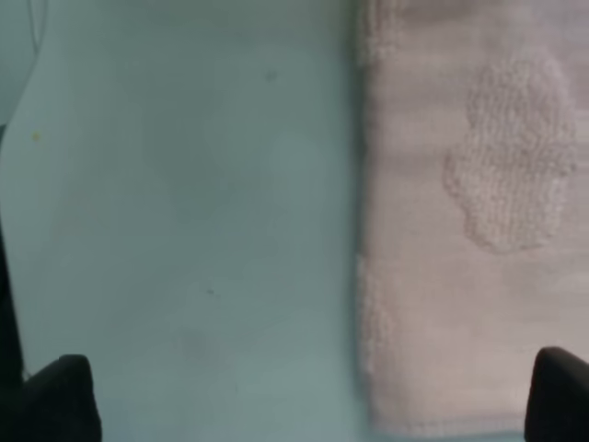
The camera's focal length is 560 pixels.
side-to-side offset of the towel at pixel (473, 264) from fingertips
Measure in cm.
Right 4.6 cm.
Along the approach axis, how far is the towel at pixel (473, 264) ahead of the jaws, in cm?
3.4 cm.
